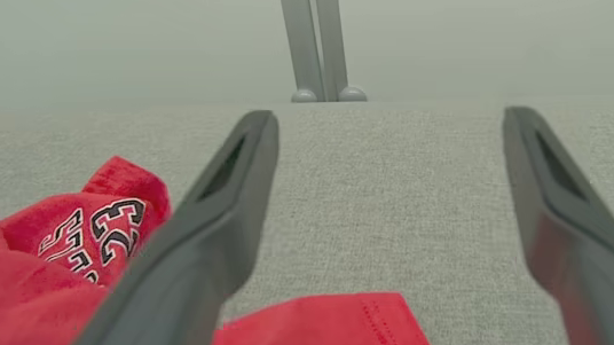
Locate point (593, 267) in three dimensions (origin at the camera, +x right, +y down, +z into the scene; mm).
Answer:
(37, 12, 72)

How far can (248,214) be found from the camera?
0.305 feet

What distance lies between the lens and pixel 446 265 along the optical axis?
298mm

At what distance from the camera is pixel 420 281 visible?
0.292m

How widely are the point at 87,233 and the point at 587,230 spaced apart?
267 millimetres

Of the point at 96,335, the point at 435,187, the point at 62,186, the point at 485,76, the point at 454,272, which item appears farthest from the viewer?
the point at 485,76

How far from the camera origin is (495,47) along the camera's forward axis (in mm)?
714

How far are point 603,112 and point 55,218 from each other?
37.2 cm

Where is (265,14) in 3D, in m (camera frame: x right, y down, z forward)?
(-0.057, -0.215, 0.762)

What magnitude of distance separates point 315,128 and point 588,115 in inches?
8.25

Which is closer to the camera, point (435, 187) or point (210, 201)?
point (210, 201)

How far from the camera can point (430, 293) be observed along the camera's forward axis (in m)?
0.285

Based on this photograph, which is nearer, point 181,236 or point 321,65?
point 181,236

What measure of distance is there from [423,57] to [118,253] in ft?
1.837

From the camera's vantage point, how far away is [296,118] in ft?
1.560

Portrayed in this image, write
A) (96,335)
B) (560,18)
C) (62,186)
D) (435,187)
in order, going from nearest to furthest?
1. (96,335)
2. (435,187)
3. (62,186)
4. (560,18)

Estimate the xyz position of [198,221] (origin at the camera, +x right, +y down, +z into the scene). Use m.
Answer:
(-0.015, 0.007, 0.086)

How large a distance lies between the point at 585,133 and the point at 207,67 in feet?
1.881

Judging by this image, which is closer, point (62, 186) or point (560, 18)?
point (62, 186)

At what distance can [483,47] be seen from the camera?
718 mm

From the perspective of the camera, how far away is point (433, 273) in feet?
0.969

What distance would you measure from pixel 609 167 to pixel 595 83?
0.420 metres

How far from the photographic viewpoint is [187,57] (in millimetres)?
827
